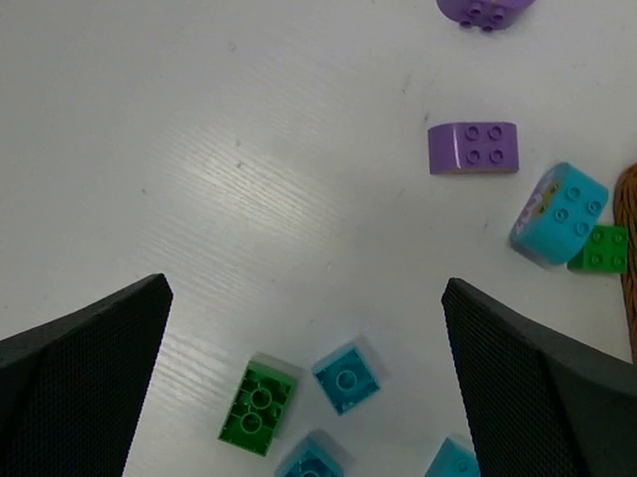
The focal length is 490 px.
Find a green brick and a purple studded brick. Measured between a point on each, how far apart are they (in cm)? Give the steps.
Green brick: at (266, 390), depth ~ 29.9 cm
Purple studded brick: at (465, 0), depth ~ 31.9 cm
Gap in the image plane ~ 28.1 cm
Depth gap = 31.9 - 29.9 = 2.0 cm
Distance = sqrt(gap in the image plane**2 + depth gap**2) = sqrt(28.1**2 + 2.0**2) = 28.2 cm
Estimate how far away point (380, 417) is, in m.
0.319
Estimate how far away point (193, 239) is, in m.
0.318
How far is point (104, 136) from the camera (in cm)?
31.9
